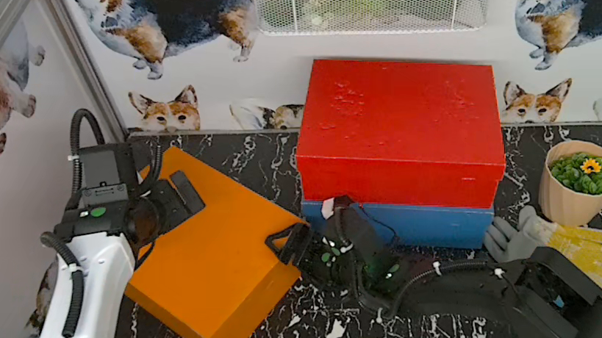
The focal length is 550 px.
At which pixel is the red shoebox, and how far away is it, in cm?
(434, 129), 93.2 cm
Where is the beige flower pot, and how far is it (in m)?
(581, 179), 0.993 m
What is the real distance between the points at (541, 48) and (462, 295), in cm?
70.4
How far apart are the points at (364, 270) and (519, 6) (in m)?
0.636
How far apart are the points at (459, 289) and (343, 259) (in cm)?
17.9
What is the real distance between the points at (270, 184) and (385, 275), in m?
0.457
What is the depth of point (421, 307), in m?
0.689
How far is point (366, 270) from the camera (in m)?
0.747
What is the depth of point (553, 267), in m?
0.575
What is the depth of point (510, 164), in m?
1.175
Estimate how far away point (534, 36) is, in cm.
111.6
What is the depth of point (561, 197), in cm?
99.4
